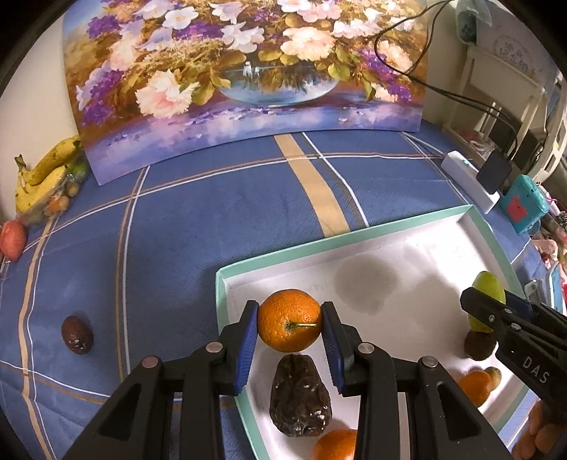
### Need the camera-distance difference: the surface at <230, 230> minus the surface at <394, 337>. Give it in centimeters. Answer in JSON.
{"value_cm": 4.5}

### Need the camera-distance difference: the surface at <172, 343> minus the surface at <339, 421>. Give it in centimeters. Answer in JSON.
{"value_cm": 2.7}

### Need the camera-distance difference: the surface at <366, 116> minus the surface at <174, 418>. Give it in centimeters. Answer in JSON.
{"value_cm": 18.7}

### If you measured straight from the surface at <292, 264> to the surface at <230, 230> with a ruler, what would you get (centimeters)? Answer in JSON.
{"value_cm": 6.6}

### How far from the camera would you say the surface at <292, 264> is (centimeters)? Answer in JSON.
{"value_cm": 16.2}

